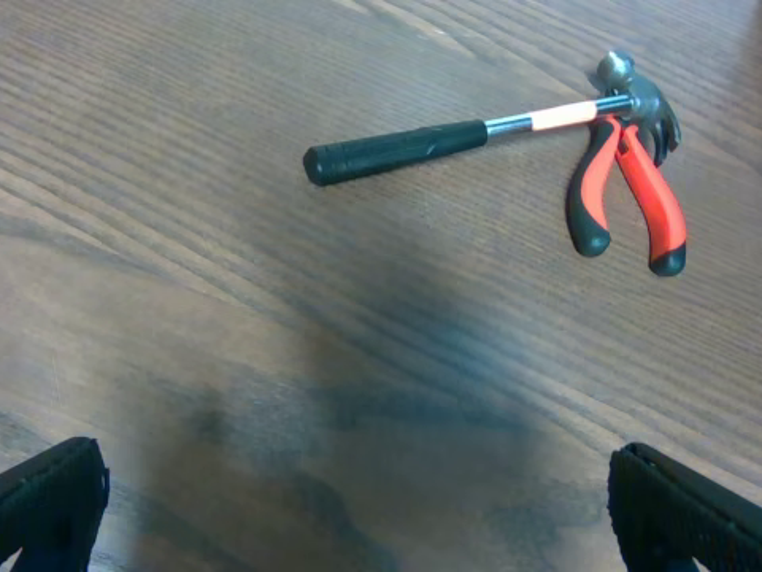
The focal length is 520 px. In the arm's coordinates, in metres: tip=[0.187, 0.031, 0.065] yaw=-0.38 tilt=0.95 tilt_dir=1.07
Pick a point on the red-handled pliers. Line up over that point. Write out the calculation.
Red-handled pliers: pixel (615, 135)
Where the gripper would land: (313, 505)
Offset right in the image ≈ 0.135 m
Offset up in the image ≈ 0.165 m
Image right, in the arm's axes = (cos(yaw), sin(yaw)) = (cos(-0.38), sin(-0.38)) = (0.929, -0.371)
Image up, in the arm's axes = (-sin(yaw), cos(yaw)) = (0.371, 0.929)
Move = offset right × image right + offset up × image up = 0.135 × (0.929, -0.371) + 0.165 × (0.371, 0.929) = (0.187, 0.103) m
Target = tip + move = (0.187, 0.031) + (0.187, 0.103) = (0.374, 0.134) m
Length of the move = √(0.187² + 0.103²) = 0.213 m
Lined up before the move (within 0.02 m)? 0.213 ≥ 0.02, so no
